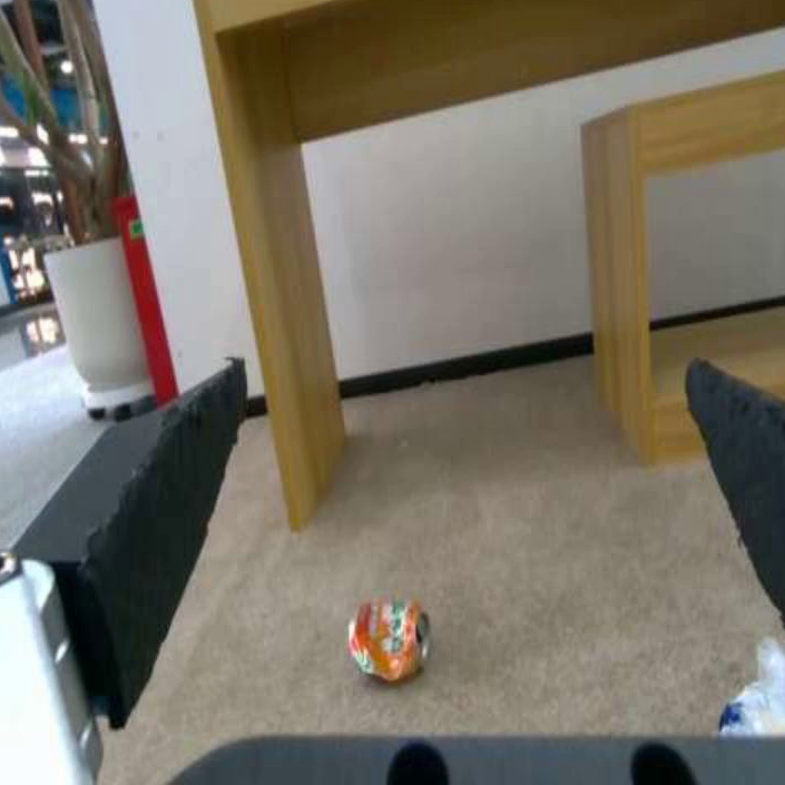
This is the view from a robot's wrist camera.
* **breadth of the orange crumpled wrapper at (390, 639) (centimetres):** 9.9
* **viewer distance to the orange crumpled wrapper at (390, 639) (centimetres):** 64.4
